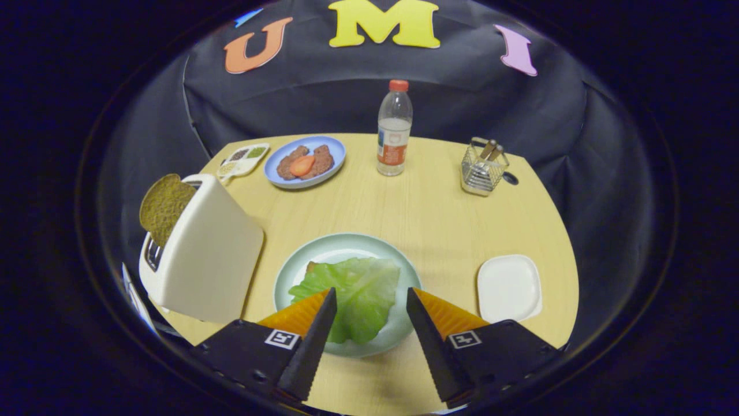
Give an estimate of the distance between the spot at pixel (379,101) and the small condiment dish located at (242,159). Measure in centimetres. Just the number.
47.8
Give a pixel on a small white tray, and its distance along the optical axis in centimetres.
(509,287), 22.3 centimeters
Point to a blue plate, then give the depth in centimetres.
(276,159), 40.7 centimeters
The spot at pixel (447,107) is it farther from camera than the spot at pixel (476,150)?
Yes
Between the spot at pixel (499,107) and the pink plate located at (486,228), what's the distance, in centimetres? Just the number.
No pink plate in this image
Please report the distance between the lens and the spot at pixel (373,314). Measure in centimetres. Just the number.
19.2
